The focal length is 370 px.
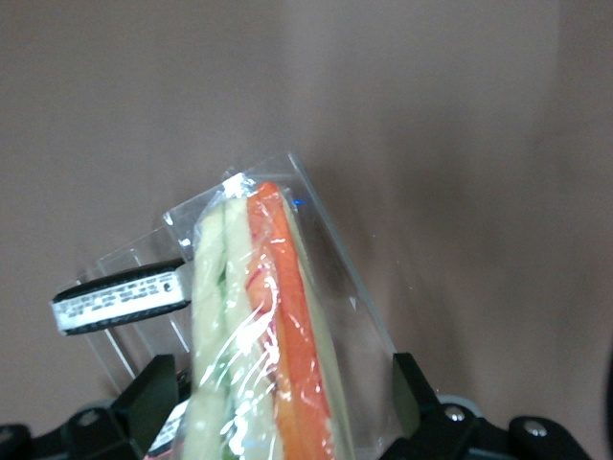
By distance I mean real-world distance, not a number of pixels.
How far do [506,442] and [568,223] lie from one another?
324 mm

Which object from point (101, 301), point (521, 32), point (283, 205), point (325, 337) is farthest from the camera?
point (521, 32)

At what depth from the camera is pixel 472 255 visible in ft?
1.141

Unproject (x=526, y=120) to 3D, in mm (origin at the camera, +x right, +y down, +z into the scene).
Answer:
(196, -100, 333)

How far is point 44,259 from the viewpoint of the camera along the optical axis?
351mm

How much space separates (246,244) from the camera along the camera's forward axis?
0.540 feet

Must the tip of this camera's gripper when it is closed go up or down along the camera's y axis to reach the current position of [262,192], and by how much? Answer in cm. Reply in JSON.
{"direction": "up", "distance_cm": 7.2}

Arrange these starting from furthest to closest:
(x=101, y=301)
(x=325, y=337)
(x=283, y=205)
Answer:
(x=101, y=301)
(x=283, y=205)
(x=325, y=337)

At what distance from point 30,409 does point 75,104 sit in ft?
0.998

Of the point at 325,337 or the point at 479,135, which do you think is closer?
the point at 325,337

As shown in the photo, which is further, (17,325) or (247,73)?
(17,325)

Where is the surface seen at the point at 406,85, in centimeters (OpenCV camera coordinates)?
(8.6, -13.0, 33.1)

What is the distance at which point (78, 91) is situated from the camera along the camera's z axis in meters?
0.334

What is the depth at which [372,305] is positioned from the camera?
0.354 metres

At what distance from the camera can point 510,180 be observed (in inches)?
13.37

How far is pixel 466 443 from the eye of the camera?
85mm

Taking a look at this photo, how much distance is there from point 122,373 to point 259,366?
0.993 feet

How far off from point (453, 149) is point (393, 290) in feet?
0.466

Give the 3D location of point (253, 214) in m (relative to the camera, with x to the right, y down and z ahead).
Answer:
(-0.027, -0.008, 0.175)

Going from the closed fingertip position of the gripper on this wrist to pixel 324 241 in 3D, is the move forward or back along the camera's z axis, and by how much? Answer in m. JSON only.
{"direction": "forward", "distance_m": 0.193}

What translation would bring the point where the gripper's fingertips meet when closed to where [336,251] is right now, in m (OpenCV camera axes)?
(0.034, -0.033, 0.194)

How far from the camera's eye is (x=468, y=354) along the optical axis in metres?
0.359

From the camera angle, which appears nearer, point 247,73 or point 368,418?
point 247,73

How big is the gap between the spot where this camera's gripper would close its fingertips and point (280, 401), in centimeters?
3.2

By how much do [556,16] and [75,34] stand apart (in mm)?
428

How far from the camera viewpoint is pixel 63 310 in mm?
208

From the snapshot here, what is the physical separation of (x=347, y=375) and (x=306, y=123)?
0.246m
